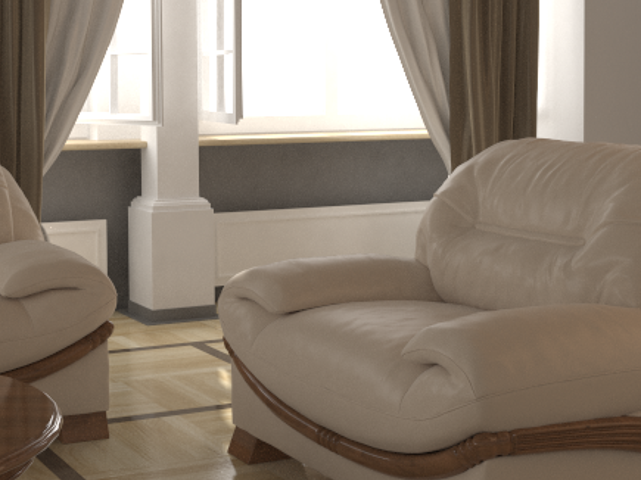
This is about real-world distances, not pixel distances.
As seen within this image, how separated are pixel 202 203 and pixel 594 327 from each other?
10.5 feet

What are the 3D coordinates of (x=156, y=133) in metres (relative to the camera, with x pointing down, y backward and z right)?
(-0.47, -5.76, -0.73)

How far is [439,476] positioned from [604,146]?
1110mm

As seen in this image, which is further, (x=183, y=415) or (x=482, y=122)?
(x=482, y=122)

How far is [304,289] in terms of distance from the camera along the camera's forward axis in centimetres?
355

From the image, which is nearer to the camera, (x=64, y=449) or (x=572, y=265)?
(x=572, y=265)

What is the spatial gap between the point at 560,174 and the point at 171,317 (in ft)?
9.05

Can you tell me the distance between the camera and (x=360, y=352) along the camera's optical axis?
311cm

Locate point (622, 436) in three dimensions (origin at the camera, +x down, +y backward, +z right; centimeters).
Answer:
(42, -284, 64)

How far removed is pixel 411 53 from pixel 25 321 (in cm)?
271

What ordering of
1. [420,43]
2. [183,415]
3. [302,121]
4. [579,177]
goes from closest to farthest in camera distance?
[579,177]
[183,415]
[420,43]
[302,121]

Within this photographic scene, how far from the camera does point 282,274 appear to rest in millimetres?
3599

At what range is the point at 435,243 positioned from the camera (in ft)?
12.1

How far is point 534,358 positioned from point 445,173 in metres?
4.25

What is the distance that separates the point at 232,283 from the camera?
3705 millimetres

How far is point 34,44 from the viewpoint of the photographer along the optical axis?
16.3 feet

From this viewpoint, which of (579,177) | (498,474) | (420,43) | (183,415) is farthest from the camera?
(420,43)

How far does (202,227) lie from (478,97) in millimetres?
1377

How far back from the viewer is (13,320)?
3.76 metres

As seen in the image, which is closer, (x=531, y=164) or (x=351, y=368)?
(x=351, y=368)

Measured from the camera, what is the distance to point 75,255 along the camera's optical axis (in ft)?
13.0

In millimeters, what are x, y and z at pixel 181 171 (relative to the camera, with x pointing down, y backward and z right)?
(-307, -5830, -622)

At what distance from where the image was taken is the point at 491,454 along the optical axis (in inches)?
106
